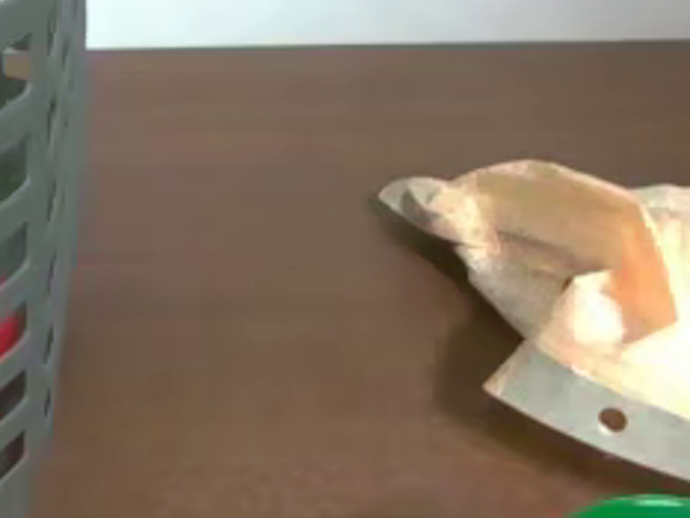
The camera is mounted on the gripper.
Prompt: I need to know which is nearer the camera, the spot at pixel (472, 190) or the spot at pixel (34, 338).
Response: The spot at pixel (34, 338)

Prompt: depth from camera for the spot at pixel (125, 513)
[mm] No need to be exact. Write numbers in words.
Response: Two hundred ninety-nine millimetres

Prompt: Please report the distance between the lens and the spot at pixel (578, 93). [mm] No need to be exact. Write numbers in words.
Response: Five hundred eighty-six millimetres

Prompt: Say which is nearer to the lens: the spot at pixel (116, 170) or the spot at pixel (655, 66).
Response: The spot at pixel (116, 170)

